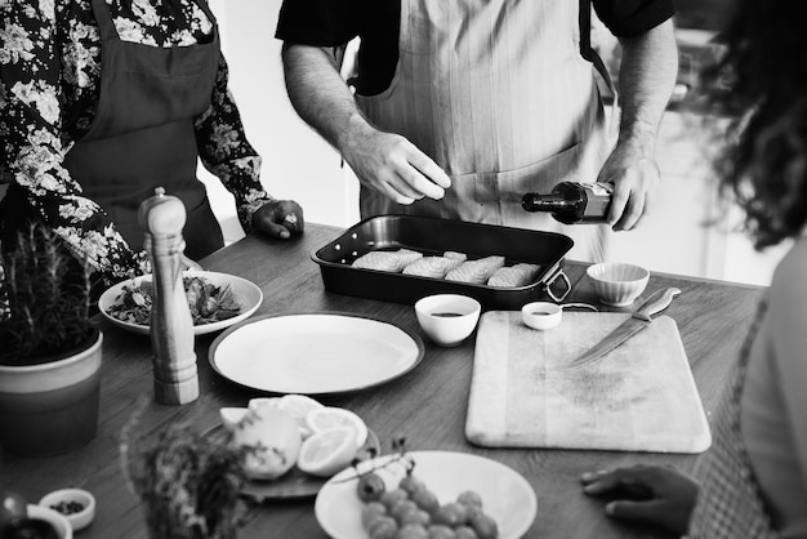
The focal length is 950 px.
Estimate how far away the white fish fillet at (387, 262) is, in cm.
196.9
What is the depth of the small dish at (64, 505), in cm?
119.7
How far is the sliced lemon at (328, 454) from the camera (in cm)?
126.7
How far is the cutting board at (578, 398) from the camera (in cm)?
149.0
